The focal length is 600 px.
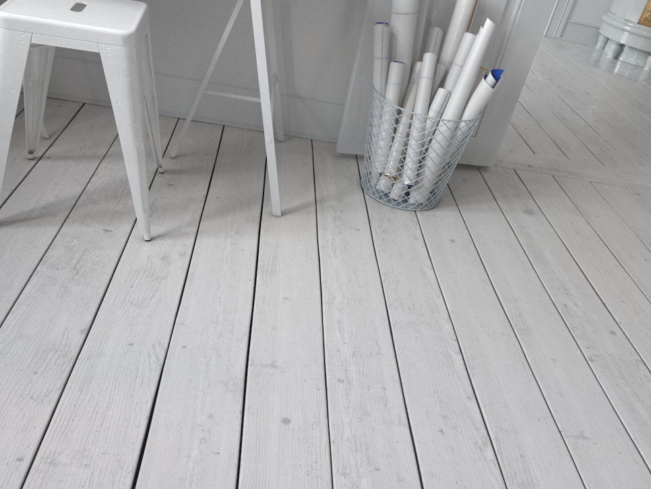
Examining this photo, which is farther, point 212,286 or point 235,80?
point 235,80

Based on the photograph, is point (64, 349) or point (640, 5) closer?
point (64, 349)

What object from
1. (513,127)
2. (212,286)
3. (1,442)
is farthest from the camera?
(513,127)

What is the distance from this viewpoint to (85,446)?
1064mm

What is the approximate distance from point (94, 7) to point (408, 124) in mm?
1006

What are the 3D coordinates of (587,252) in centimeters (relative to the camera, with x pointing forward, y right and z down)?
(203, 90, 3)

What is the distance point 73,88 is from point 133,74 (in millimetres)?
989

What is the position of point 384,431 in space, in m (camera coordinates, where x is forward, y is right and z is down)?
(1.22, 0.12, 0.38)

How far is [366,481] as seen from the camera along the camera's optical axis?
3.65ft

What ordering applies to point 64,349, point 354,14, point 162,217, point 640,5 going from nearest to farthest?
point 64,349 < point 162,217 < point 354,14 < point 640,5

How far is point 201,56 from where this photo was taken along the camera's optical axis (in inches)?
86.6

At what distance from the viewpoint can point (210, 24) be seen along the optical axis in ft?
7.01

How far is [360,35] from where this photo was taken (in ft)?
6.72

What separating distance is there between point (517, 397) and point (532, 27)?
1388 mm

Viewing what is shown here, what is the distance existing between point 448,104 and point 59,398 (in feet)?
4.66

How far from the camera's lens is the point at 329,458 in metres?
1.14

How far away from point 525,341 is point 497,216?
0.67 metres

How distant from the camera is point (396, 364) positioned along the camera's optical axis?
1389 mm

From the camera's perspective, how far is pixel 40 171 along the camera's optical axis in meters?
1.80

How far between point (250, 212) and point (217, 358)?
63cm

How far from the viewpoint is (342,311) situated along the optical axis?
151cm

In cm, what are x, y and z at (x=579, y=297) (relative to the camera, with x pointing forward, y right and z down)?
(178, 76, 16)

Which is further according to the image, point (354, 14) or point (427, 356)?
point (354, 14)
